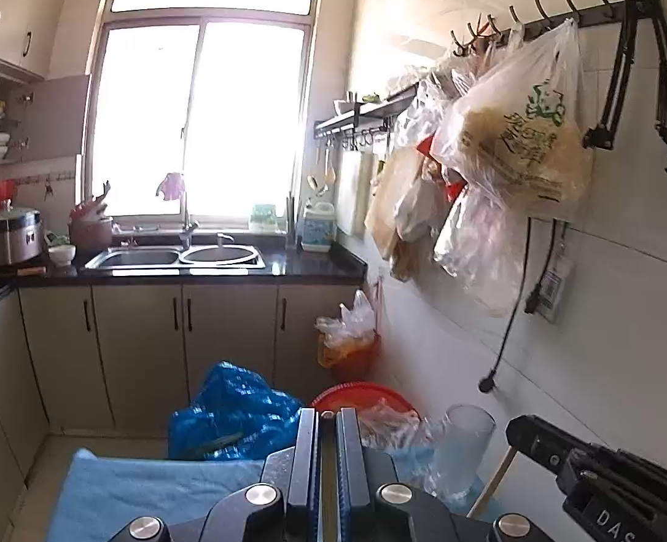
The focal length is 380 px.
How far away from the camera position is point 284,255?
1.725m

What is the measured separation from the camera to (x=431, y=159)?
0.846 meters

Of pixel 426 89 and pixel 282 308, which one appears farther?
pixel 282 308

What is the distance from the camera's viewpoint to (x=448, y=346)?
3.080 feet

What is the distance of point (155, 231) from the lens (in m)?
1.768

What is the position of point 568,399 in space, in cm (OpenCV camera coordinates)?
(41.9, 21.2, 54.7)

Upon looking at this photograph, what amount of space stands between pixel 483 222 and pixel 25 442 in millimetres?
1780

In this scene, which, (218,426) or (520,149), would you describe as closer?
(520,149)

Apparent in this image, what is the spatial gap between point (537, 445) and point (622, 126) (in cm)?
56.7

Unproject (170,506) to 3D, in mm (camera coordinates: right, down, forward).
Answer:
(-242, 336, 437)

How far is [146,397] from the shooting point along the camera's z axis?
1395 mm

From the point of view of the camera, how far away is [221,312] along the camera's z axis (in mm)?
1403

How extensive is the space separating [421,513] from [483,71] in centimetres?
85.0

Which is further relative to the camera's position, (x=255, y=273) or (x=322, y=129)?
(x=322, y=129)

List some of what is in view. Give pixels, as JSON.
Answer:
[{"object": "chopstick", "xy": [330, 539]}]

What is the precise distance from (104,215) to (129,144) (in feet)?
1.455

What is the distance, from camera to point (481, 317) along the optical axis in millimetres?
814

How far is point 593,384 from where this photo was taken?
0.498 metres
